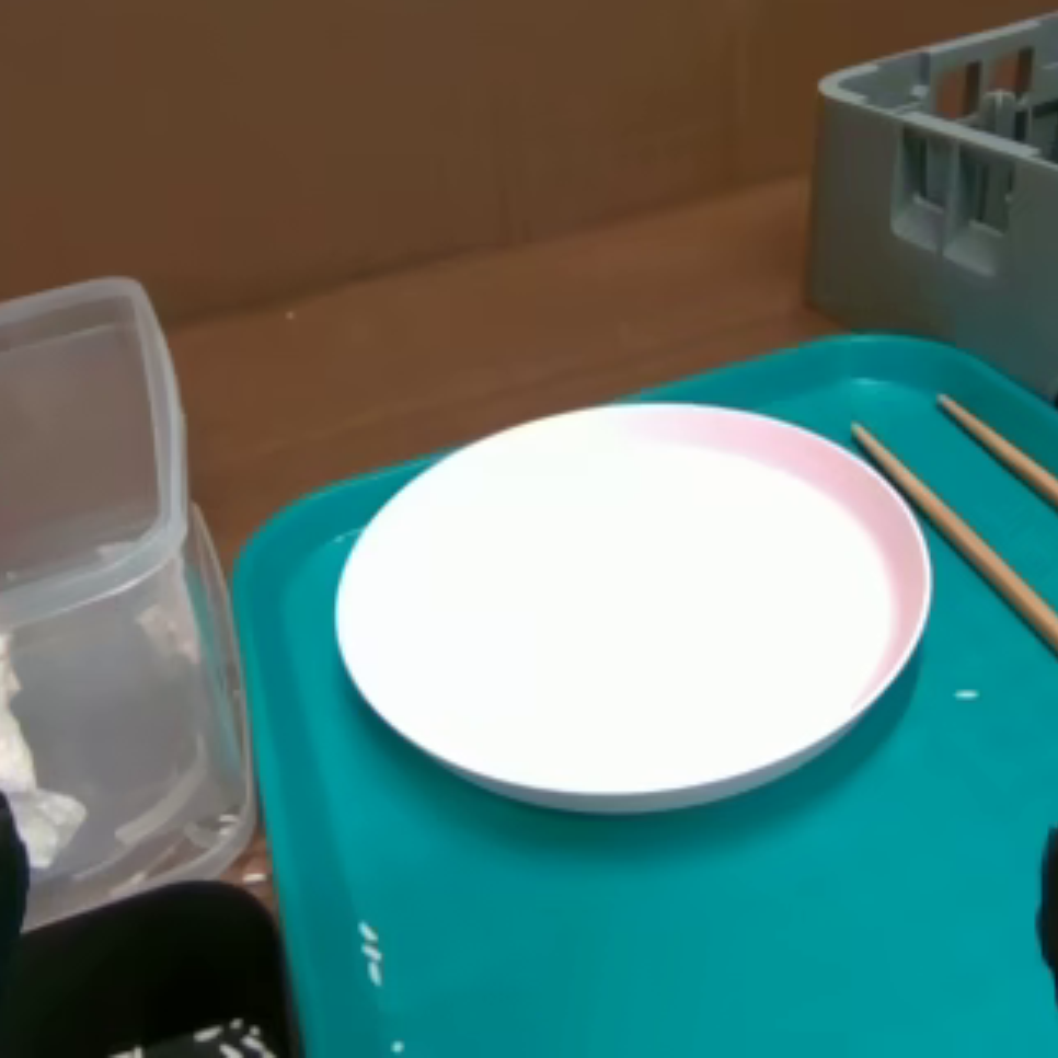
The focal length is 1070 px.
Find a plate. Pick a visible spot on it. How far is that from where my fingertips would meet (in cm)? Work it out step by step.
Where the fingertips would meet: at (528, 847), depth ≈ 9.5 cm
Plate: at (635, 586), depth ≈ 35.0 cm
Ahead = object depth - fingertip depth = 35.0 - 9.5 = 25.5 cm
Right of the fingertips ≈ 3.2 cm
Down from the fingertips ≈ 0.5 cm
Straight-line distance = √(ahead² + right² + down²) = √(25.5² + 3.2² + 0.5²) = 25.7 cm
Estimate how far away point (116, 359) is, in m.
0.383
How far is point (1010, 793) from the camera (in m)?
0.278
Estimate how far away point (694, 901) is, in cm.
26.5
